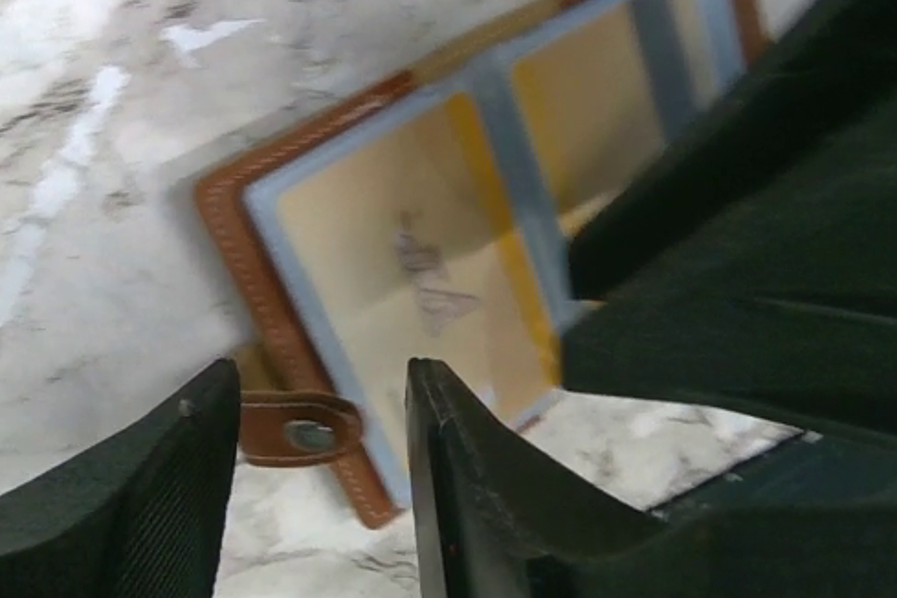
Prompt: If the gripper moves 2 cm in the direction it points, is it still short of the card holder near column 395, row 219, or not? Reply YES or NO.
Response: YES.

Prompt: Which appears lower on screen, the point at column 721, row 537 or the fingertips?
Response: The point at column 721, row 537.

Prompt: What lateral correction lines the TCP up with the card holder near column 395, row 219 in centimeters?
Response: 1.5 cm right.

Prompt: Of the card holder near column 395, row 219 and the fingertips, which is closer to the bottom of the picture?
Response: The fingertips.

